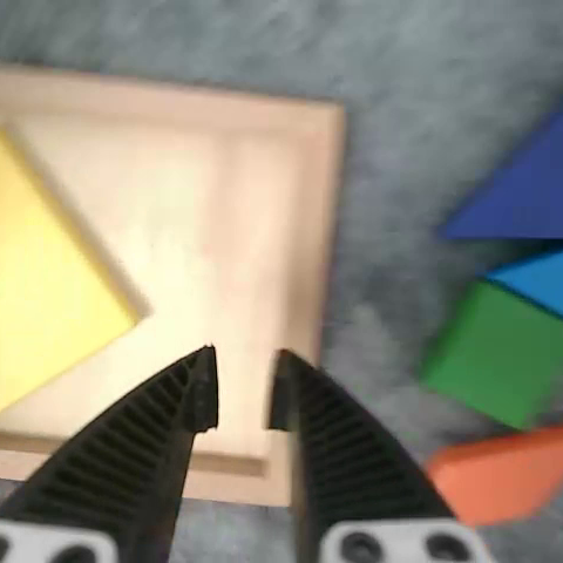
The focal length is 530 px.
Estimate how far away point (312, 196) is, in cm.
15.6
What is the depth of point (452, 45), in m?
0.153
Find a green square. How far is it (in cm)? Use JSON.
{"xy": [496, 353], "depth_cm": 15.6}
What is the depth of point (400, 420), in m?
0.169
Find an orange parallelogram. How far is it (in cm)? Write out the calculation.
Location: (508, 470)
Opposite edges: (512, 434), (529, 515)
Size in pixels = sqrt((529 - 512)**2 + (515 - 434)**2) = 83 px
Real size ~ 2.6 cm
Distance from the camera = focal length * real size / size in pixels = 530 * 2.6 / 83 = 16.6 cm
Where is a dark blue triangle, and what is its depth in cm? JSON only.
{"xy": [549, 176], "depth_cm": 15.1}
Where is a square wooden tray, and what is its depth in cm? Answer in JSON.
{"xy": [110, 96], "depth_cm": 15.0}
